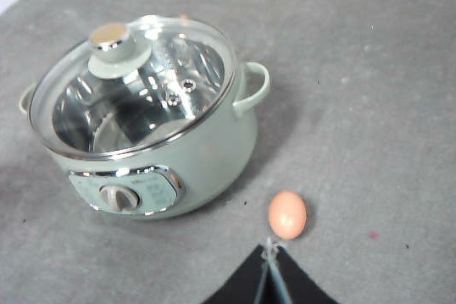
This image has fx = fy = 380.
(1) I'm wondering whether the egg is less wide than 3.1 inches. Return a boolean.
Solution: true
